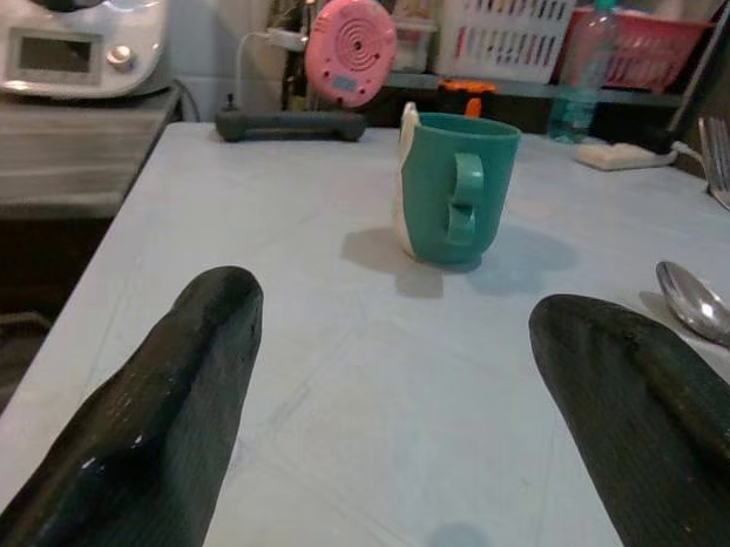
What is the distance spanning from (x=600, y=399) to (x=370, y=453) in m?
0.129

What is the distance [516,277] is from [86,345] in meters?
0.268

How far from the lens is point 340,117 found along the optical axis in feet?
2.133

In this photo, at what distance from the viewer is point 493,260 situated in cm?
36.0

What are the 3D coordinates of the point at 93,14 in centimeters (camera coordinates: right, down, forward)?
(-40.9, -39.0, 71.9)

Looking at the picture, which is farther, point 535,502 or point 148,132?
point 148,132

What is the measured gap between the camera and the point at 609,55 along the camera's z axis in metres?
0.761

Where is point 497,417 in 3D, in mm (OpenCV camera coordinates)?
(60, 65, 214)

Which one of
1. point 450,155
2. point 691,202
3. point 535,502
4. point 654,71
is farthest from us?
point 654,71

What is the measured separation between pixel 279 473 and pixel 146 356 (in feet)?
0.416

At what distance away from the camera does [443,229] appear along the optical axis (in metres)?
0.305

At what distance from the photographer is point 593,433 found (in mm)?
81

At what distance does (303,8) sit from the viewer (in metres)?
0.821

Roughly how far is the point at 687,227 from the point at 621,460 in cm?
49.9

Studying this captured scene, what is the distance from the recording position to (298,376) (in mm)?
227

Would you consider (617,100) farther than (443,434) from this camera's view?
Yes

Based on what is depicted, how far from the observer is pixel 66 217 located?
1.330ft
